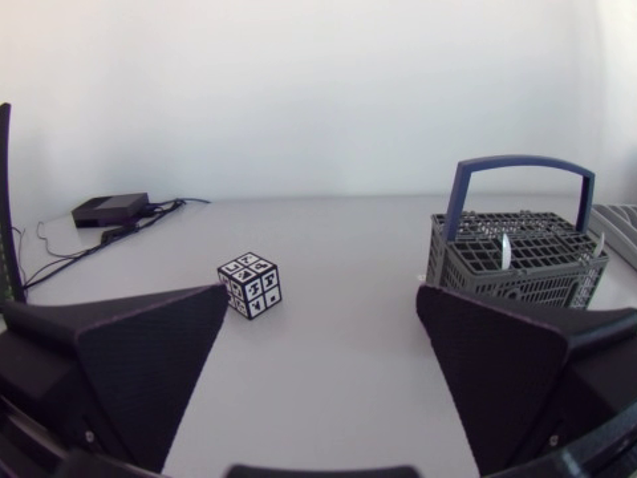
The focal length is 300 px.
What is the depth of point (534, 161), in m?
0.265
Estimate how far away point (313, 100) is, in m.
0.718
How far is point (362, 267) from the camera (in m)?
0.489
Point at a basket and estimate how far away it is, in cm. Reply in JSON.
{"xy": [554, 274], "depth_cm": 24.2}
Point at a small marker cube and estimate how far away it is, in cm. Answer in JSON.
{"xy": [247, 274], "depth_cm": 37.6}
